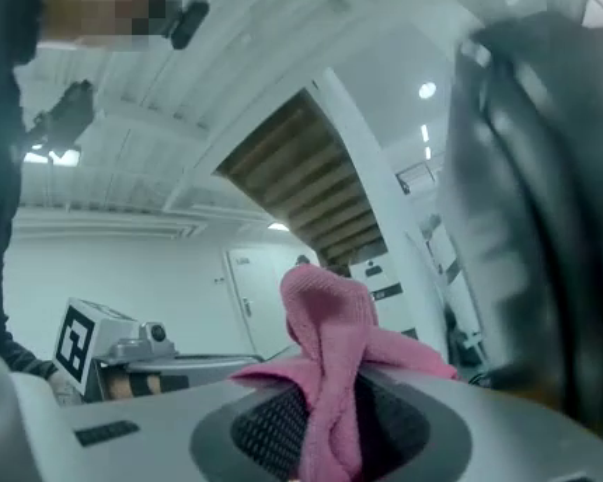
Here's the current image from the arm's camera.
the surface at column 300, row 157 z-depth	2.24 metres
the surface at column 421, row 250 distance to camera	1.30 metres
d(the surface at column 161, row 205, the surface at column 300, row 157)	1.79 metres
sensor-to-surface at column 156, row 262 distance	2.74 metres
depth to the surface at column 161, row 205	2.45 metres
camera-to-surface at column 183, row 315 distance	2.68 metres
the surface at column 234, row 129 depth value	1.72 metres
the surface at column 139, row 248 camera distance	2.63 metres
